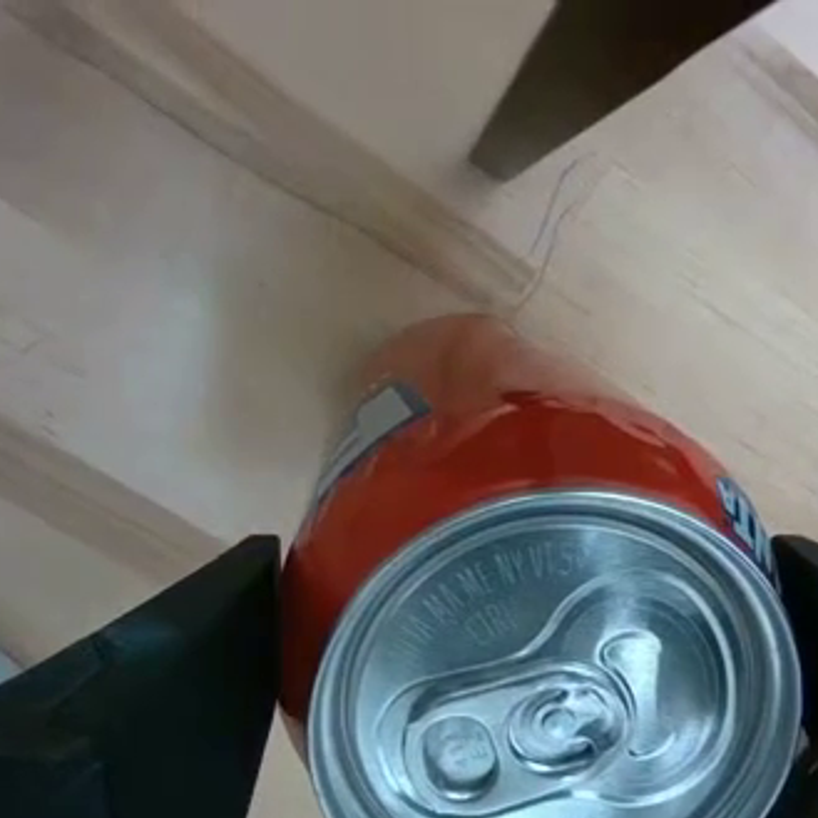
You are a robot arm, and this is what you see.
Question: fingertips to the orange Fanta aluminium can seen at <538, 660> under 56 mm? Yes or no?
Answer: Yes.

